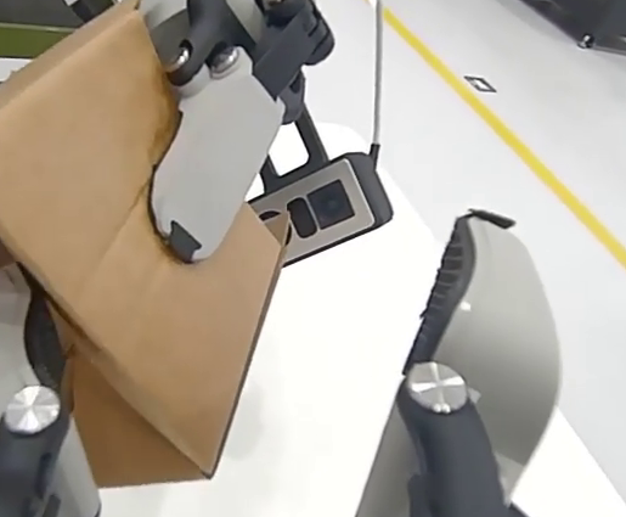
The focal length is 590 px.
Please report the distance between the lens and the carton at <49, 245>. Approx. 102 mm.
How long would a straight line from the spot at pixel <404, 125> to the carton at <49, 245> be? Approx. 2067 mm.
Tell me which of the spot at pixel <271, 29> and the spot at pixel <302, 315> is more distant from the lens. The spot at pixel <302, 315>.
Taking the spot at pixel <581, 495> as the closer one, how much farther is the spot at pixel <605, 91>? Approx. 2700 mm.
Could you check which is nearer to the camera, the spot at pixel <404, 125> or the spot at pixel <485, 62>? The spot at pixel <404, 125>.
